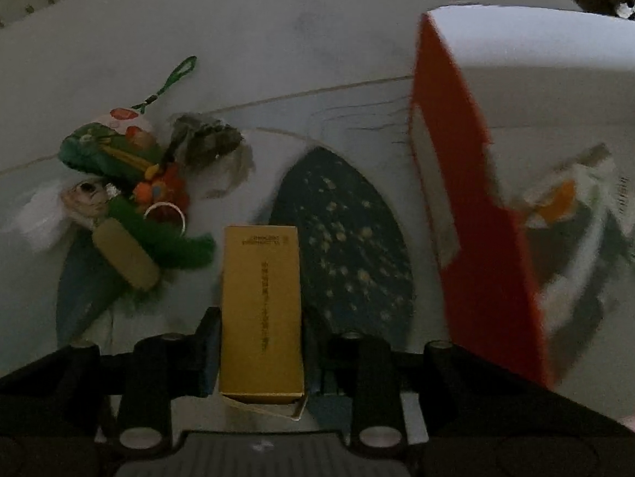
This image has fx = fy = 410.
Query: Is the yellow box near (260, 310) narrow enough to fit between gripper fingers opened all the way to 5 cm? True or false?
Result: true
Query: which direction does the red box near (472, 238) need to be dragged to reach the yellow box near (260, 310), right or left?
Result: left
Query: With respect to the picture, does the red box near (472, 238) head down or up to reach the yellow box near (260, 310)?
Result: down
